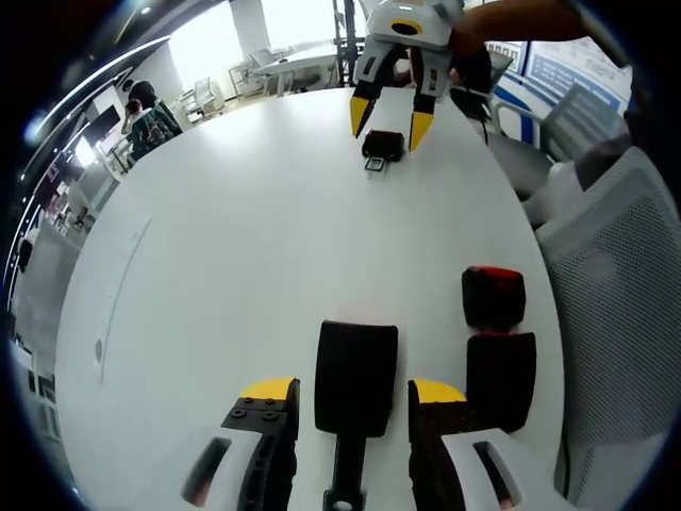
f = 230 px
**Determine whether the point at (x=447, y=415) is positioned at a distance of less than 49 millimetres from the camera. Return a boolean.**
False

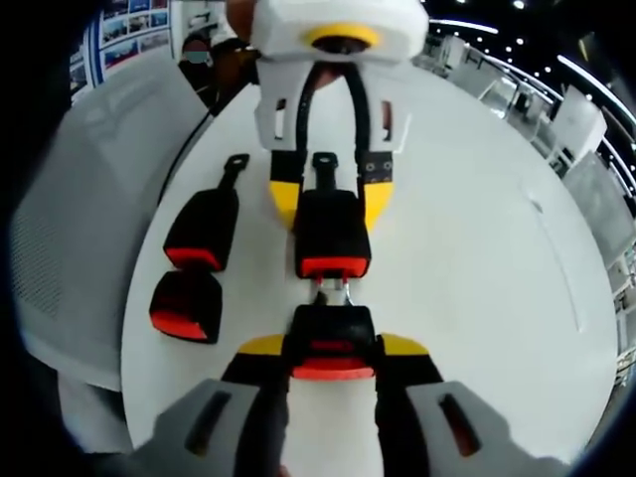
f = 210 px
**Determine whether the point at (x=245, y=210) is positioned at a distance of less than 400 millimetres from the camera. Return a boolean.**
True

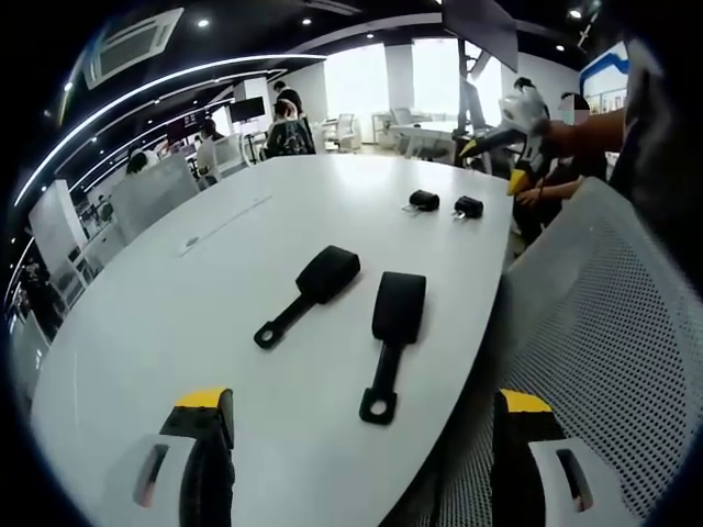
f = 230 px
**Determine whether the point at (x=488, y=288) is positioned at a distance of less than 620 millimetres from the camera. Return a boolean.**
True

